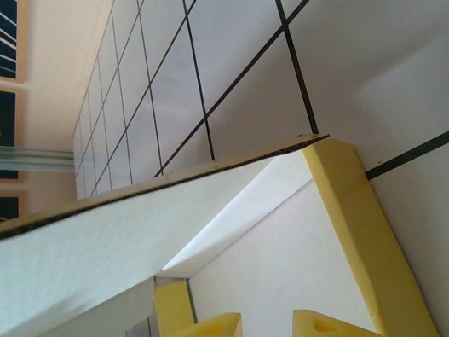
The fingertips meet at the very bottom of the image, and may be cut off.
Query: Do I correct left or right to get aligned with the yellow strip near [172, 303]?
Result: left
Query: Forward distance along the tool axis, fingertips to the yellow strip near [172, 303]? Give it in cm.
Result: 14.6
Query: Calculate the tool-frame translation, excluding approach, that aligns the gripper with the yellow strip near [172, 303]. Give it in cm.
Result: left: 7.5 / down: 12.6
